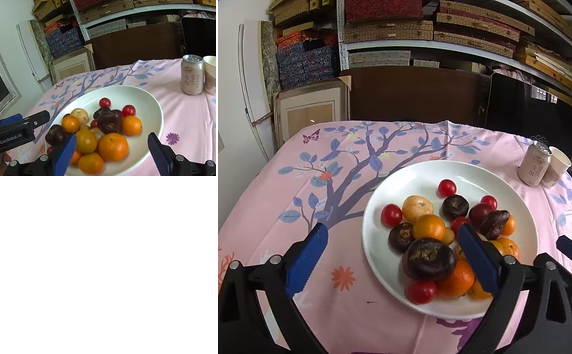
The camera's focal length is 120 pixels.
Q: If I'm looking through this camera, how far away is the drink can located at (192, 74)? Report lengths in centimetres.
A: 21.7
Q: How much further from the lens than the surface at (53, 93) is the surface at (89, 53)? Report lengths in centimetres.
A: 59.3
Q: Ranking the surface at (91, 13) and the surface at (45, 102) by distance from the camera, which comes out farther?
A: surface at (91, 13)
Q: How far away from the viewer does the surface at (100, 49) sit? Report lengths in centimetres.
A: 111.7
Q: What's the camera depth reading for the surface at (42, 157)? Report lengths in centimetres.
A: 6.7
Q: How far does the surface at (148, 69) lie from the point of view of this shot? Report lengths in centimetres.
A: 41.4
